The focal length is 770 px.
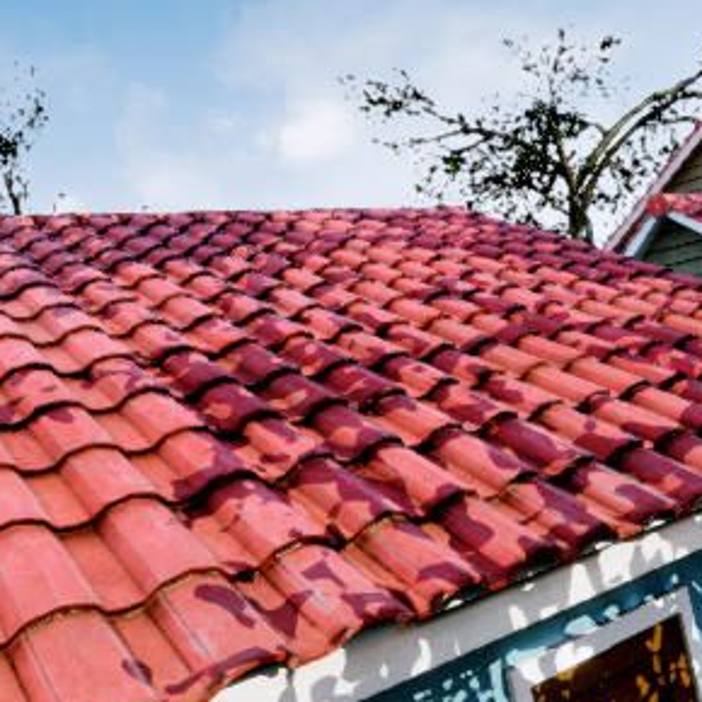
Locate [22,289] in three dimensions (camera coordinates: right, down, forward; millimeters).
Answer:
(-2590, -481, 5725)

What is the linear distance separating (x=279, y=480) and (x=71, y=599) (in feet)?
4.81

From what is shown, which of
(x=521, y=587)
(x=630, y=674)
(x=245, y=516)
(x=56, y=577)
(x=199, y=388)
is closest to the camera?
(x=56, y=577)

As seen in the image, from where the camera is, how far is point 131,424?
4257mm

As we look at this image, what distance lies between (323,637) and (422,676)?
4.33 ft

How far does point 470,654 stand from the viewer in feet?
14.5

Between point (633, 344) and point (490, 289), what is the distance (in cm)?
150

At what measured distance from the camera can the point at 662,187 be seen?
1793 centimetres

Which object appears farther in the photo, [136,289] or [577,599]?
[136,289]

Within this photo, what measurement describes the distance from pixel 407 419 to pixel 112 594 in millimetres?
2329

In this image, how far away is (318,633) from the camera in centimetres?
310

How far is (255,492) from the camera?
3.76m

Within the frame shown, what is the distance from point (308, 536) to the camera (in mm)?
3505

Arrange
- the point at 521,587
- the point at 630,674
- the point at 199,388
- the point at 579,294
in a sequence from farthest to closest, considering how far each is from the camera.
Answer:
the point at 579,294, the point at 630,674, the point at 199,388, the point at 521,587

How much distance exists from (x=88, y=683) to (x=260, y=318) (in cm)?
379

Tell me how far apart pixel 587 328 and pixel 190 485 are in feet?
15.2

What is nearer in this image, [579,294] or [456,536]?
[456,536]

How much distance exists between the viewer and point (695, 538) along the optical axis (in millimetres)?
4758

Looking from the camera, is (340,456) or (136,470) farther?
(340,456)

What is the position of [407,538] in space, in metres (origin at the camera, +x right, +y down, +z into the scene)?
(0.22, 0.84, 3.69)

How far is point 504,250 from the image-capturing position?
9.48m

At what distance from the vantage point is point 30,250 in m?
6.89

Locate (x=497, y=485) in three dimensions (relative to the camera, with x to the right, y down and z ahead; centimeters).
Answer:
(73, 71, 441)
